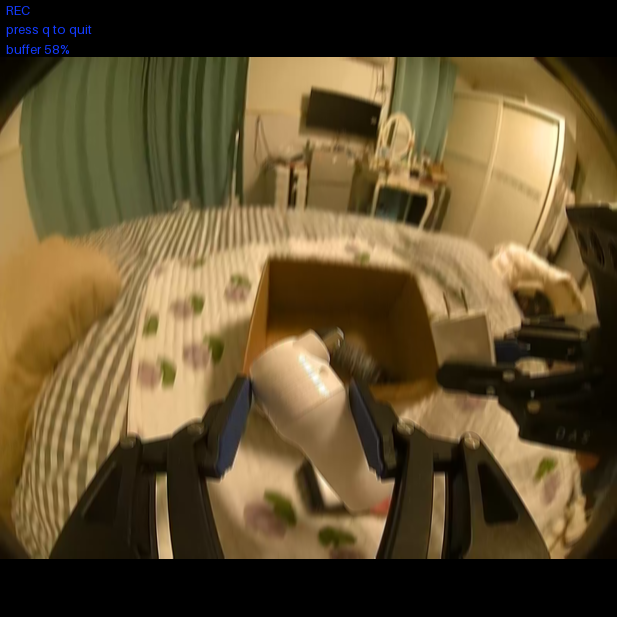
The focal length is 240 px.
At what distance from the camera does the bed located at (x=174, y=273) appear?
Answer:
42.1 centimeters
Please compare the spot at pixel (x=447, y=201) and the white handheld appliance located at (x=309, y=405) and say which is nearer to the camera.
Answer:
The white handheld appliance located at (x=309, y=405)
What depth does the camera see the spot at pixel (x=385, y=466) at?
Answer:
7.2 centimeters
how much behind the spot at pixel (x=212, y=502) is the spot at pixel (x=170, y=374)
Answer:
10.6 centimeters
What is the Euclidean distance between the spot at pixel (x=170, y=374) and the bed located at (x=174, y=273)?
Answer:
23.7 centimeters
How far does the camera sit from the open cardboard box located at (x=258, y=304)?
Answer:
28.1 centimeters
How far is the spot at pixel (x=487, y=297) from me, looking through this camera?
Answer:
34.4 centimeters
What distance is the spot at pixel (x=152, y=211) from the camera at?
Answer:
183.3 centimeters
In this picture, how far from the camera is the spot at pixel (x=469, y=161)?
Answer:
162.0 centimeters
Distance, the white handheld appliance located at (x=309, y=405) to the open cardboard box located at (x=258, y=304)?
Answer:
19.1 centimeters
